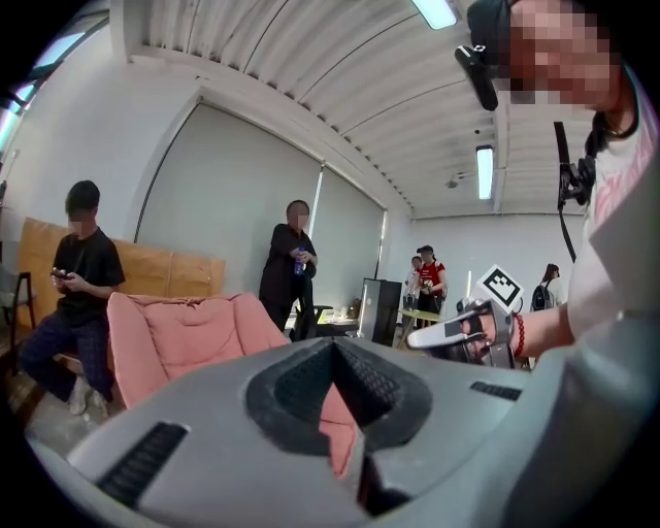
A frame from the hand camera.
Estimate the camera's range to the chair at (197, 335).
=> Maybe 41 centimetres.
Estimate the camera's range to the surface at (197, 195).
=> Maybe 107 centimetres.
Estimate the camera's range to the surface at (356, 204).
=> Maybe 238 centimetres.
